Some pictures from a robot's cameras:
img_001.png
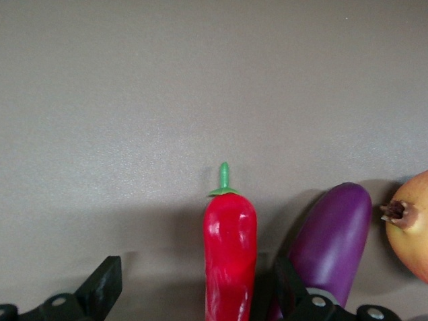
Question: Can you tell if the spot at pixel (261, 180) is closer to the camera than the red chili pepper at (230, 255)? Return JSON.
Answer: {"result": false}

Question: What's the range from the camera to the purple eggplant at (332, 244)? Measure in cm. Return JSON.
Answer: {"result_cm": 14.5}

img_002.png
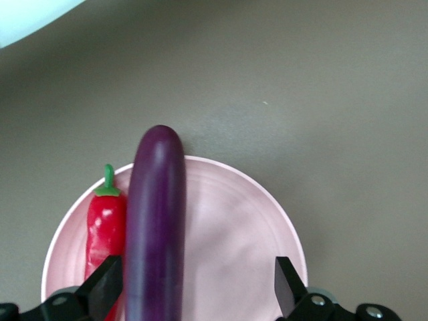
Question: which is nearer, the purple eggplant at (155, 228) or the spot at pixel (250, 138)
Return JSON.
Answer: {"result": "purple eggplant at (155, 228)"}

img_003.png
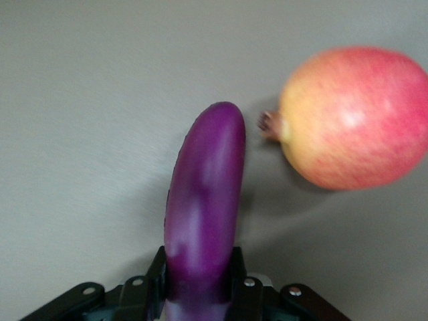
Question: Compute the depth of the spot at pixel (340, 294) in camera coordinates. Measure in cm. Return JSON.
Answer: {"result_cm": 17.6}

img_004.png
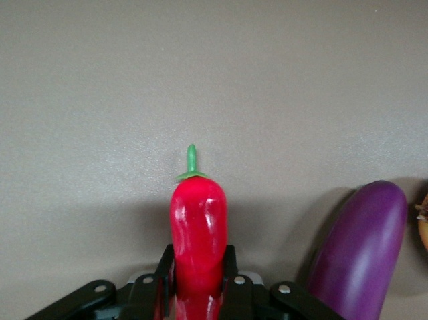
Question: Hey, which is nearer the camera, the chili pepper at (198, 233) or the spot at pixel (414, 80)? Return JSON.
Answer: {"result": "chili pepper at (198, 233)"}

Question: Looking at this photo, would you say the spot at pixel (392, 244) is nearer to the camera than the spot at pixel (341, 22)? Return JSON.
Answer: {"result": true}

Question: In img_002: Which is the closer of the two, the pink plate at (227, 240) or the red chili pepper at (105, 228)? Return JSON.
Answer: {"result": "red chili pepper"}

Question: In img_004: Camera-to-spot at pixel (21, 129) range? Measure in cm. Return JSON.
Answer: {"result_cm": 15.3}

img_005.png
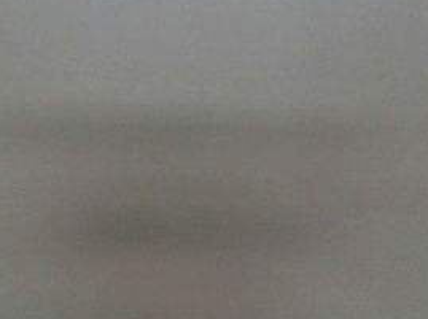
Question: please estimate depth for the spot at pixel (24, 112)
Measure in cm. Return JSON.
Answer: {"result_cm": 56.5}

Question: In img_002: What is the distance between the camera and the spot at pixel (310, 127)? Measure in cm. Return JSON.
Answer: {"result_cm": 22.8}

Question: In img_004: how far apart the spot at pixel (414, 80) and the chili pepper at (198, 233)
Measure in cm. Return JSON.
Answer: {"result_cm": 19.8}

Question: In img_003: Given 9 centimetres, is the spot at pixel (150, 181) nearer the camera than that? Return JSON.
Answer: {"result": false}

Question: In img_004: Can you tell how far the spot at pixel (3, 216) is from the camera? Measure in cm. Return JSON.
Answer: {"result_cm": 14.7}

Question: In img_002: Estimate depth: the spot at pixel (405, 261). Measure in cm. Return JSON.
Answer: {"result_cm": 22.6}

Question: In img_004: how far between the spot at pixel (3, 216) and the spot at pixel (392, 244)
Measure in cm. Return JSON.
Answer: {"result_cm": 21.9}

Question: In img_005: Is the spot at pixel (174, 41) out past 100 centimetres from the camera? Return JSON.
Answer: {"result": false}

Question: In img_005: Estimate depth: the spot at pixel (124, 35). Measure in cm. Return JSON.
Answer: {"result_cm": 54.9}

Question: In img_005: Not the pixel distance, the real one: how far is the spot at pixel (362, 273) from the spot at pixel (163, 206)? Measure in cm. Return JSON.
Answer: {"result_cm": 20.9}

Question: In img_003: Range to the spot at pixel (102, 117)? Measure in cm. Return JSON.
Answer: {"result_cm": 17.4}

